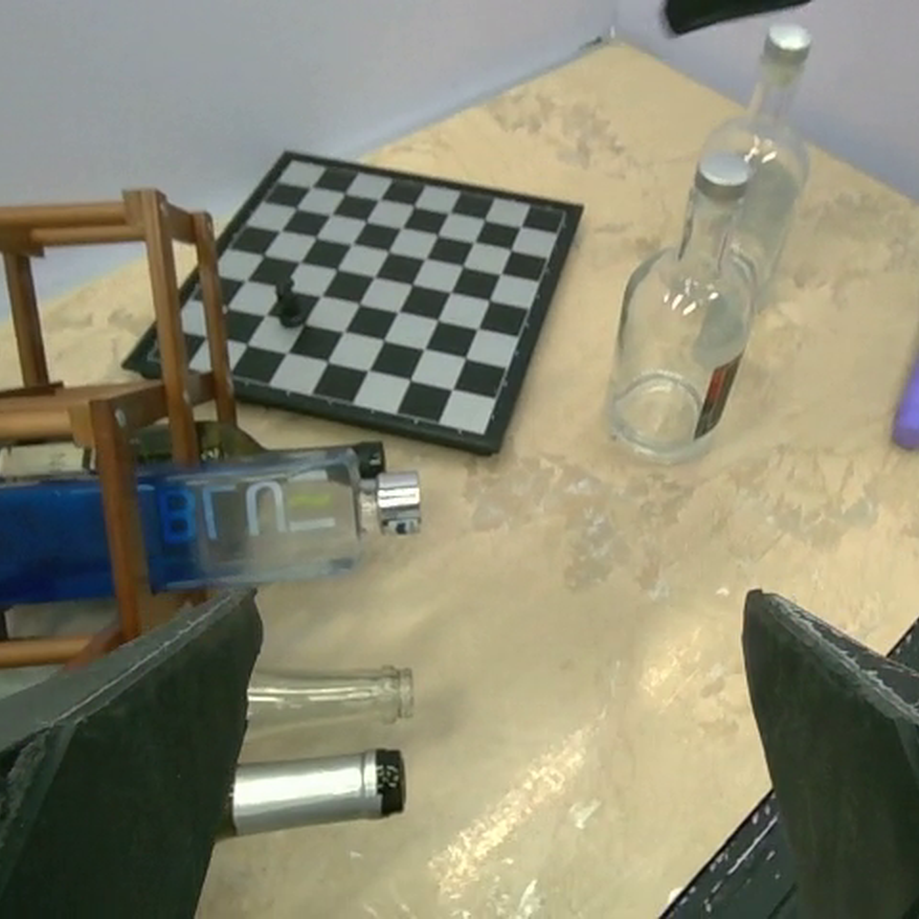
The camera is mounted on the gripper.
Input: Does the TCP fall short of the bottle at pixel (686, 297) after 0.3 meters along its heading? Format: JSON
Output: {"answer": true}
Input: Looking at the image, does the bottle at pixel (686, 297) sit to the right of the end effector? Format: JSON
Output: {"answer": true}
